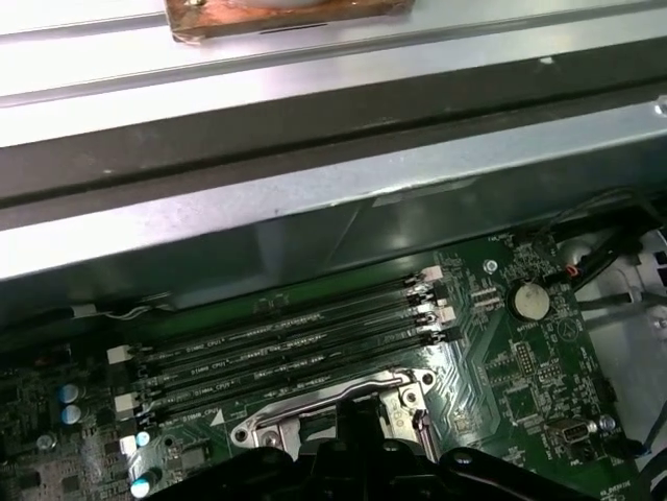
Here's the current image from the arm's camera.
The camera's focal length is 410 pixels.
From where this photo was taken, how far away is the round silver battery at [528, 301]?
22.0 cm.

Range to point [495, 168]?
6.9 cm.

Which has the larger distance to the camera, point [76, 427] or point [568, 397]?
Point [568, 397].

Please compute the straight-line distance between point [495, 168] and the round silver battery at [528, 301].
17.4 cm.

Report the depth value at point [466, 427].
20.7 cm.

